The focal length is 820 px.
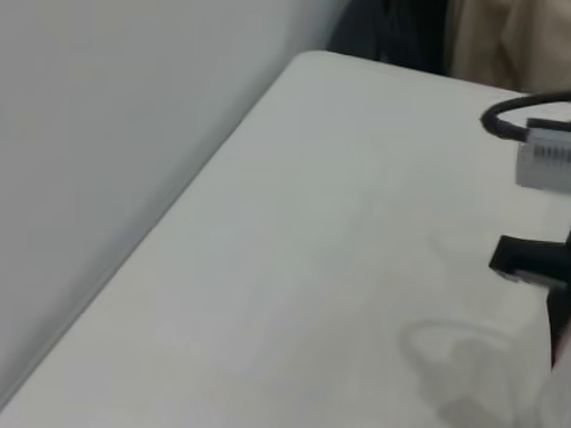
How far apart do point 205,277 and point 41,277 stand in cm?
8.8

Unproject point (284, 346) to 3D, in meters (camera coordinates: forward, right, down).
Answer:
(0.432, 0.000, 0.070)

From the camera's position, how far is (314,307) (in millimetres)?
460

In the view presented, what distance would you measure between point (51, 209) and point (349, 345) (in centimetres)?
17.0

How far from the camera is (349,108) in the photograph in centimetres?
66.6

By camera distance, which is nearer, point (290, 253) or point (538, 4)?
point (290, 253)

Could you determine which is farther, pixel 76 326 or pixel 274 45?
pixel 274 45

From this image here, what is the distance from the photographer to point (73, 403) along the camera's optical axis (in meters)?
0.39

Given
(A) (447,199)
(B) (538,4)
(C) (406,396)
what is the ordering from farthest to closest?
(B) (538,4) → (A) (447,199) → (C) (406,396)

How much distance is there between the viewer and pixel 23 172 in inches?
15.87

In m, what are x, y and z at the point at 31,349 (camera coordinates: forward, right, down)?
(0.443, -0.132, 0.071)

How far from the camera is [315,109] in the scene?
659 mm

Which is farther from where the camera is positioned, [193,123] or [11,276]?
[193,123]

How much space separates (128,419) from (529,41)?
59.9 centimetres

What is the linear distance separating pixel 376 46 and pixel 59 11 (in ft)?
1.77

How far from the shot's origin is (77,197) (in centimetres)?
45.5

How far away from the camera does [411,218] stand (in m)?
0.54

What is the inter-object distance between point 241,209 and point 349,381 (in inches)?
6.39

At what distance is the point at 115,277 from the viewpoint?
468 mm

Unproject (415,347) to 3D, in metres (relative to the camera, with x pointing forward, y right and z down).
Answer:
(0.436, 0.069, 0.072)

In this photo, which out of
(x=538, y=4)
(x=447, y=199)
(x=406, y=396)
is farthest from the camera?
(x=538, y=4)

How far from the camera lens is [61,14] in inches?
15.65

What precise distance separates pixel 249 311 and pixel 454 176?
21.2cm
